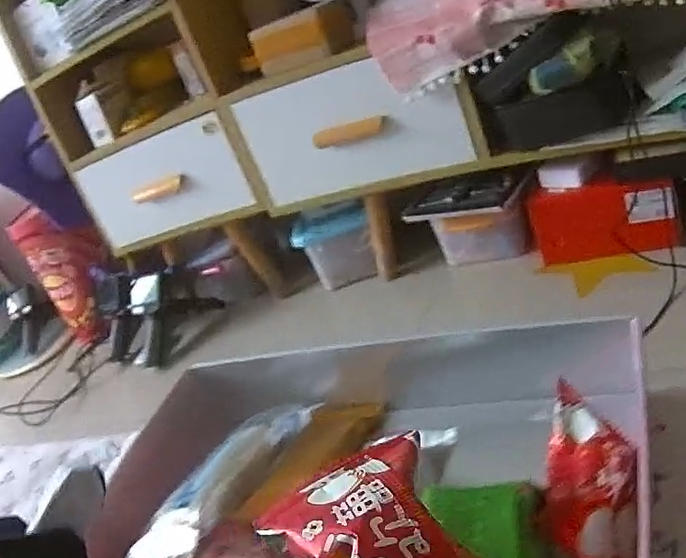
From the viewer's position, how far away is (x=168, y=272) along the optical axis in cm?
131.9

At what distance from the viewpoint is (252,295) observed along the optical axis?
1.381 m

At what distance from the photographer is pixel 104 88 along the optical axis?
1.243 meters

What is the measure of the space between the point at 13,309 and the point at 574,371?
5.456 ft

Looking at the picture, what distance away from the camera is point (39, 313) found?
1698 mm

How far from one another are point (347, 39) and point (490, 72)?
24.8 cm

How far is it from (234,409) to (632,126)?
0.745m

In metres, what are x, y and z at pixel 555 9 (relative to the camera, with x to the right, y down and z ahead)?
(0.271, -0.379, 0.859)

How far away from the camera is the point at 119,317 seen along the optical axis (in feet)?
4.550

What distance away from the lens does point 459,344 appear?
1.069 ft

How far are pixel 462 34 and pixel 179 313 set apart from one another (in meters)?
0.767

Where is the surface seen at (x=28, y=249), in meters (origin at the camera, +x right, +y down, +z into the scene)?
(-0.729, -0.095, 1.482)

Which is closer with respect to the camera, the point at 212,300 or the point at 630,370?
the point at 630,370

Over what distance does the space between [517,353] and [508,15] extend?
71.1 cm

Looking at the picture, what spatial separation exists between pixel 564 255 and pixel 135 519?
86.2 cm

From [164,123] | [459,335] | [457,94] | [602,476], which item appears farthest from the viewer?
[164,123]

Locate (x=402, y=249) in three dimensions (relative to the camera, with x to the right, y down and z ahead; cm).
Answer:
(10.6, -5.3, 123.6)

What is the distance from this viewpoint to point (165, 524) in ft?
0.944

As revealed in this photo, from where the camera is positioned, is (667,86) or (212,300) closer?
(667,86)

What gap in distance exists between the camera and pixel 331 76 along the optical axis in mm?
1018

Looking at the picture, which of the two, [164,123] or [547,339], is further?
[164,123]

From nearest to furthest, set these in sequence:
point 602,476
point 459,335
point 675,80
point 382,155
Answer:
point 602,476
point 459,335
point 675,80
point 382,155

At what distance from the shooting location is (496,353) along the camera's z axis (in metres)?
0.320
